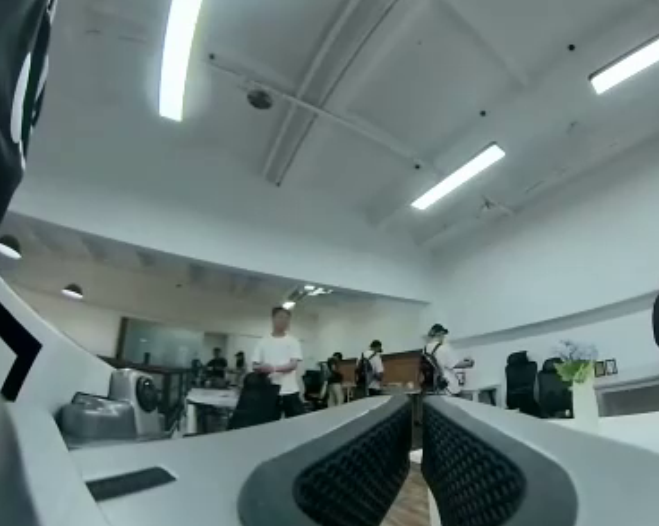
What's the depth to the point at (504,194)? Roughly is fine.
Approx. 3.0 m.
How far does the camera sit from the point at (446,124)? Roughly is fine.
Approx. 2.4 m.
Compare the depth of the point at (273,199) and the point at (208,131). Which is farther?
The point at (273,199).
Using depth, how far is the point at (353,138) from the point at (208,131)? Roughly is fine.
Approx. 1.7 m.
At what distance from the camera does the point at (353,138) appear? Roughly is fine.
Approx. 2.9 m.
Please estimate how far the point at (226,353) lies from the point at (446,124). Roughly is fine.
Approx. 6.4 m.
how far past the point at (233,421) is the point at (226,353), depth-wise
Roughly is fine.
Approx. 4.2 m.
How far from the point at (273,199) is the point at (233,421)? Roughly is fine.
Approx. 2.5 m.
